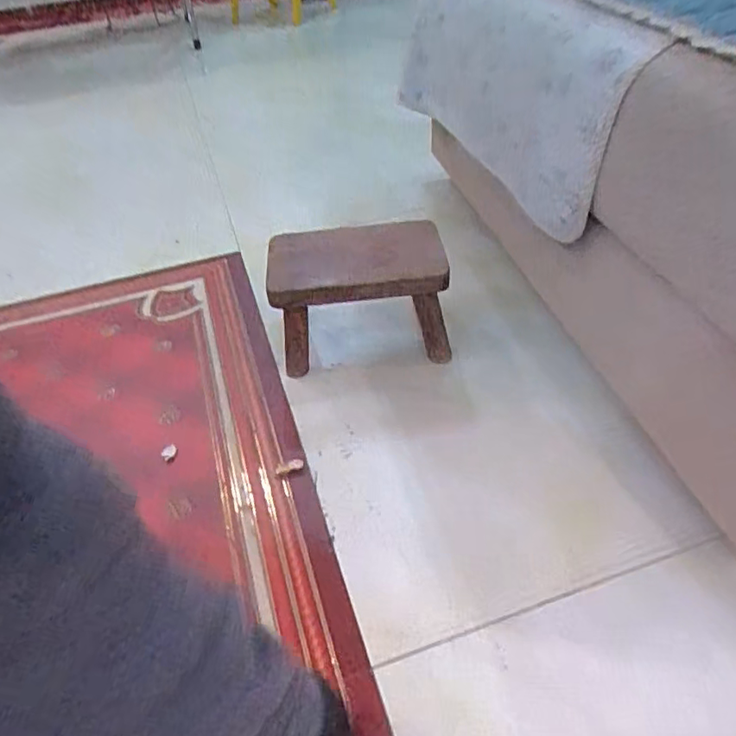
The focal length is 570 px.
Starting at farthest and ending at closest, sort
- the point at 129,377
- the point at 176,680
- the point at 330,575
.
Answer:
1. the point at 129,377
2. the point at 330,575
3. the point at 176,680

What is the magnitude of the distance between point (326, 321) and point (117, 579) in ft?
2.098

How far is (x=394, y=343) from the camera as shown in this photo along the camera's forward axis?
0.830 m

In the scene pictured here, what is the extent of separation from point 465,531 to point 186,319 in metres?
0.561

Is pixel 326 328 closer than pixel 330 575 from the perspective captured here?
No

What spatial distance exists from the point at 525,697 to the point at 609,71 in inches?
22.42

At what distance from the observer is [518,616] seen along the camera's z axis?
1.765ft

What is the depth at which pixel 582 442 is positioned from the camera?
63.2 cm

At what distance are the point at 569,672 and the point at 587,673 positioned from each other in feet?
0.050

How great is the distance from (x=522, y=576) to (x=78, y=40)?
275.1 centimetres

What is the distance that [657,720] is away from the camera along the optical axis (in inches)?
18.17

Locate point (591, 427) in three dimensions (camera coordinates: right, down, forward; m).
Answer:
(0.250, 0.066, 0.638)

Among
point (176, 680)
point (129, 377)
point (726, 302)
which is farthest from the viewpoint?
point (129, 377)

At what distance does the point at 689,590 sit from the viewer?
0.538 meters

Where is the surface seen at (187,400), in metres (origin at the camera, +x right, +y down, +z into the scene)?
(-0.252, 0.045, 0.792)

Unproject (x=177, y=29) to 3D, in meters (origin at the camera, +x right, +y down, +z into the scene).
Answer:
(-0.803, -1.425, 2.401)

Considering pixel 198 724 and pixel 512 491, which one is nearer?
pixel 198 724

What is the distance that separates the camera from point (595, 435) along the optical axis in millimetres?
630

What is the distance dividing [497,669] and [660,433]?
0.288m

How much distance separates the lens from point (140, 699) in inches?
8.57

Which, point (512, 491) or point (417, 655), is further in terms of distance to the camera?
point (512, 491)

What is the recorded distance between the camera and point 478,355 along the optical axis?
0.796 m

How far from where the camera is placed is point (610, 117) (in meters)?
0.530
